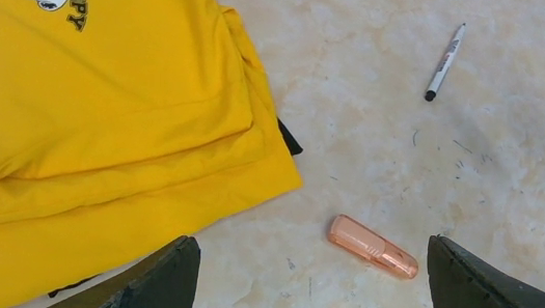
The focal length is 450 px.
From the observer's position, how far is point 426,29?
0.520 m

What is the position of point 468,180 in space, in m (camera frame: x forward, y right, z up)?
(0.437, 0.199, -0.027)

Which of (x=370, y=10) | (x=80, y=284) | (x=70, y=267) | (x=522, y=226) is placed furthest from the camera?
(x=370, y=10)

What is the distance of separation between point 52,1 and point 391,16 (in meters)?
0.344

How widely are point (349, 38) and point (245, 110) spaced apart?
7.18 inches

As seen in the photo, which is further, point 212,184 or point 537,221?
point 537,221

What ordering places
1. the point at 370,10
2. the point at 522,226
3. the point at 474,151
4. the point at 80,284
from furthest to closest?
the point at 370,10 > the point at 474,151 > the point at 522,226 > the point at 80,284

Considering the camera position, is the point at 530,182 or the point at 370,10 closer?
the point at 530,182

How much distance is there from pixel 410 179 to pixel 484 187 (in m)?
0.083

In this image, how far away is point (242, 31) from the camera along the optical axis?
43.7 cm

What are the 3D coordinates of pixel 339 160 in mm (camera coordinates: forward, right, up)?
(418, 64, -6)

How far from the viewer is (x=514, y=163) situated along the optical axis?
45.9 centimetres

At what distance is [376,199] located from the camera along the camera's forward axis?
0.407 meters

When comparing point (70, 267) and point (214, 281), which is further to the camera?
point (214, 281)

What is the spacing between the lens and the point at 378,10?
0.517m

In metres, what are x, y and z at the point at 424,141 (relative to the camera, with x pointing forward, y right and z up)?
(0.448, 0.155, 0.013)

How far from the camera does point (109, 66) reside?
359 mm

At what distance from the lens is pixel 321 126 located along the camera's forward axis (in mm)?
431

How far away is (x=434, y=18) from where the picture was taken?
0.531m

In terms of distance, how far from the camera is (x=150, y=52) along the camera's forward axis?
37.6cm

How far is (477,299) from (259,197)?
0.270m

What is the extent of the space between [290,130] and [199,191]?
0.381ft

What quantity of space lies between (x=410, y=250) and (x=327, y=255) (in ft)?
0.261
